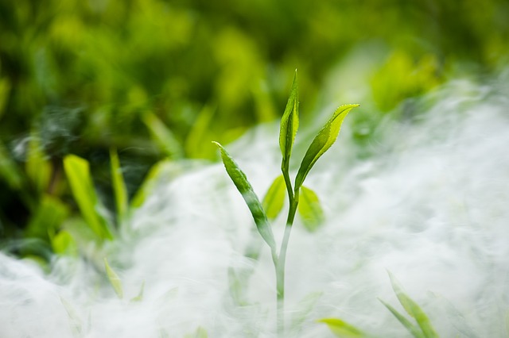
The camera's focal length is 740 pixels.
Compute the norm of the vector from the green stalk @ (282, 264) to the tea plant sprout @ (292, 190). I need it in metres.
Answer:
I get 0.025 m.
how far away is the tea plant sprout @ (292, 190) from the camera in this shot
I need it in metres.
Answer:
It's 0.235 m away.
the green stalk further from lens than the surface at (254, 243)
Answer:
No.
